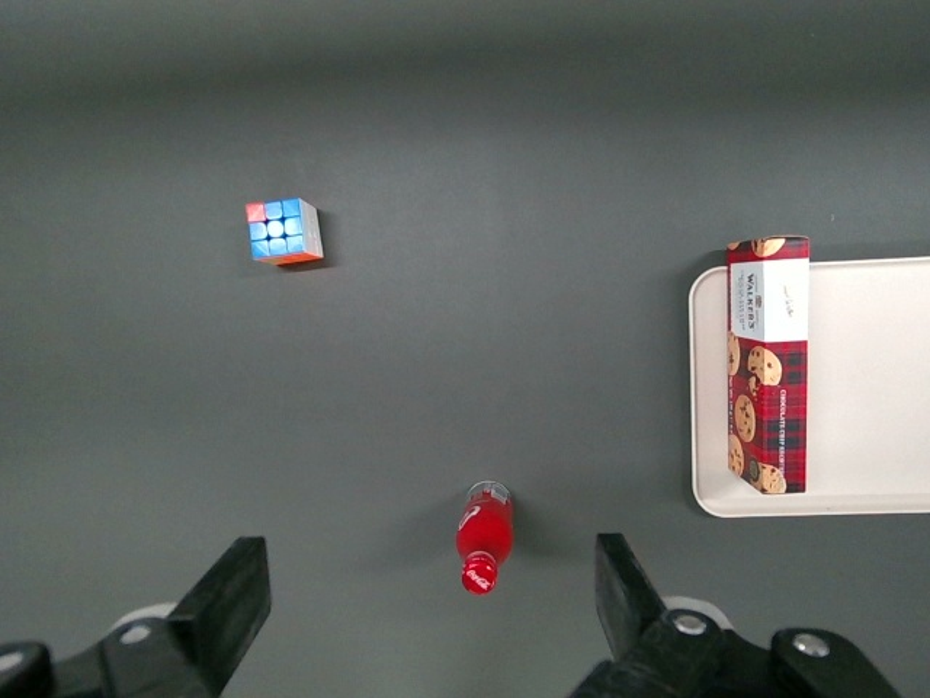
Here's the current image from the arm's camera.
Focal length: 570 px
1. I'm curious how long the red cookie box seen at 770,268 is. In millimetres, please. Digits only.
233
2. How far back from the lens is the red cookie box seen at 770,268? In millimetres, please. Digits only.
495
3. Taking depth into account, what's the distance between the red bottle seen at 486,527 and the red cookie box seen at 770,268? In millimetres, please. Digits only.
337
